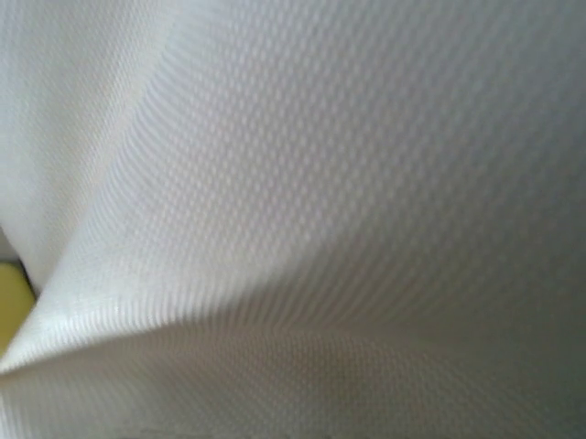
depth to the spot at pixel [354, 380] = 70 mm
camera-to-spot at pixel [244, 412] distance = 60 mm
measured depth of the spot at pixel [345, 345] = 70 mm
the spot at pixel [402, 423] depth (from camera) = 61 mm
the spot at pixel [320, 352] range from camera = 70 mm
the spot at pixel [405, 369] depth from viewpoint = 69 mm
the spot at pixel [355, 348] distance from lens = 70 mm
